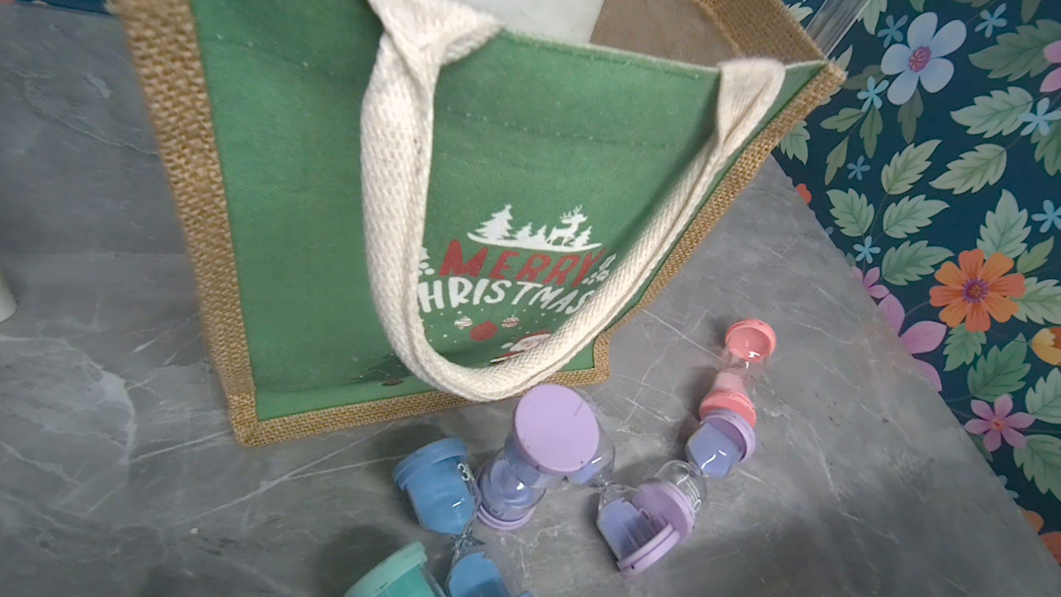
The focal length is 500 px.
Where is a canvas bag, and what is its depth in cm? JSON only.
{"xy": [444, 188], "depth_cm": 17.4}
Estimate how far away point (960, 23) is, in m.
0.556
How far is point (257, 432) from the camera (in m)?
0.272
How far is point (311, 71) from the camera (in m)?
0.133
